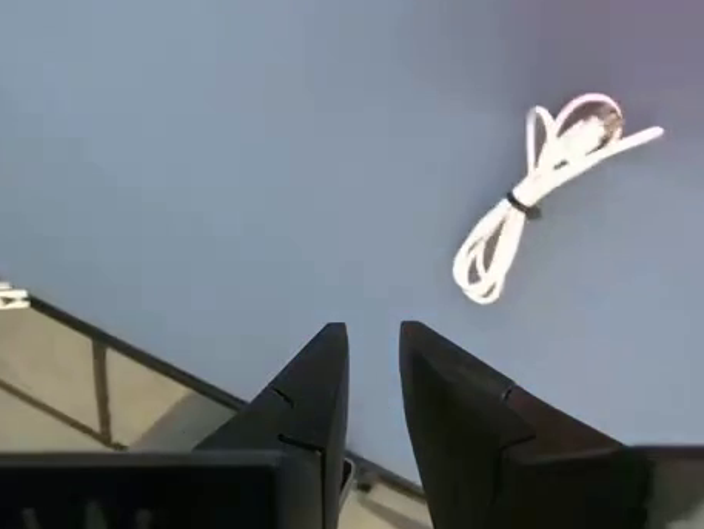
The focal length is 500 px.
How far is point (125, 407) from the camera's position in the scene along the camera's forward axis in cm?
47.4

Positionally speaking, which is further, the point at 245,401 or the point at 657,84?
the point at 245,401

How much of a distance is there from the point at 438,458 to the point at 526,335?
22.2 cm

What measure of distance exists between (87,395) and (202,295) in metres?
0.227

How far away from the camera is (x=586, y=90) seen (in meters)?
0.222

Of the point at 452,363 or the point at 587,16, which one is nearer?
the point at 452,363

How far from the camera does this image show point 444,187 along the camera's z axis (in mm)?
265

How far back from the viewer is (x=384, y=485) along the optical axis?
39.2 cm

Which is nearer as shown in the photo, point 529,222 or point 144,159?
point 529,222

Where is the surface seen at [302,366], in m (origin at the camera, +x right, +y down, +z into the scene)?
(-0.008, 0.017, 0.082)

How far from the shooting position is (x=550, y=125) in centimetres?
22.9

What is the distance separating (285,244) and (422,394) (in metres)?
0.237

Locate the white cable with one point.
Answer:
(541,185)

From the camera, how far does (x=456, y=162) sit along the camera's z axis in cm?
25.7

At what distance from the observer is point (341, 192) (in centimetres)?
28.7

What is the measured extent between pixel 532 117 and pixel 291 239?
0.155 meters

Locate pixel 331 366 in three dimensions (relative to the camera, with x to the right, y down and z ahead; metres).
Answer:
(-0.003, 0.017, 0.082)

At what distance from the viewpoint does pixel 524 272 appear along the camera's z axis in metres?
0.272
